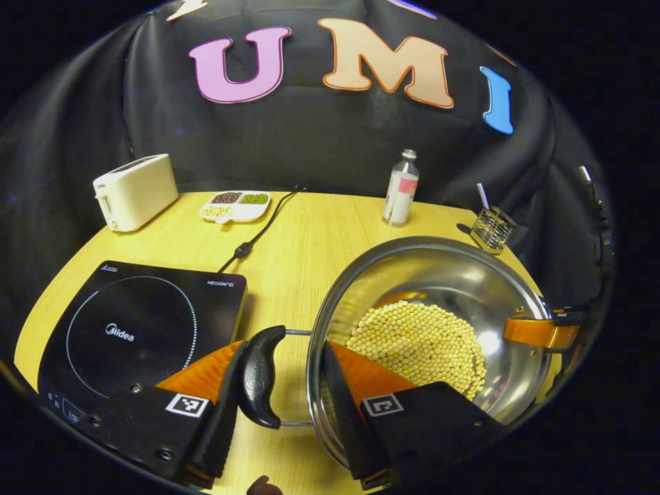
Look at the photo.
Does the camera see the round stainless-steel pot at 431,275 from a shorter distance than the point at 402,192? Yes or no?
yes

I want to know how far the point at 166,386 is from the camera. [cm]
5.7 centimetres

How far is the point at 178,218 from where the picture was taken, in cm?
42.2 centimetres

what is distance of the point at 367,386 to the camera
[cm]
8.1 centimetres

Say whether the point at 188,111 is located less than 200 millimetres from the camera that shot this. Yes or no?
no

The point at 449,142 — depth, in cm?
47.3 centimetres

